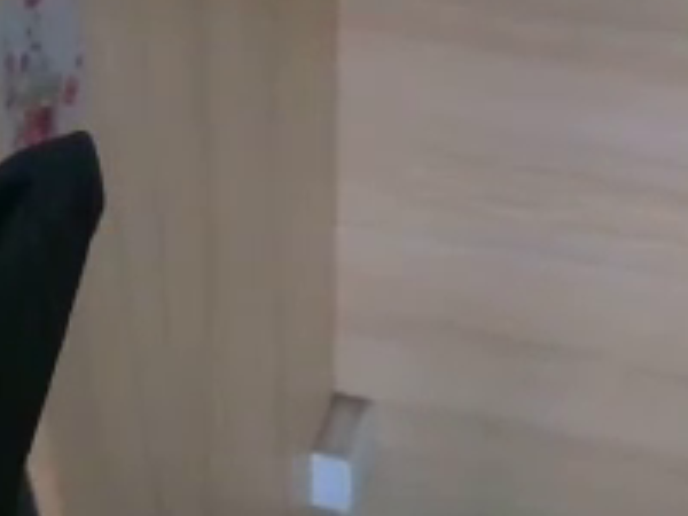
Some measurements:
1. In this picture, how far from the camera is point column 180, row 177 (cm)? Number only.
55.7
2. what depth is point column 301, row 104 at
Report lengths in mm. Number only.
732
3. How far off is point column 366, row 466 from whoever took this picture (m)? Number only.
1.052
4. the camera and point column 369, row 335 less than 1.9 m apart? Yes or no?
Yes.
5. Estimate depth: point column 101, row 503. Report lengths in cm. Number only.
54.4
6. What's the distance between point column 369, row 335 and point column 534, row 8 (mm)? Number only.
346
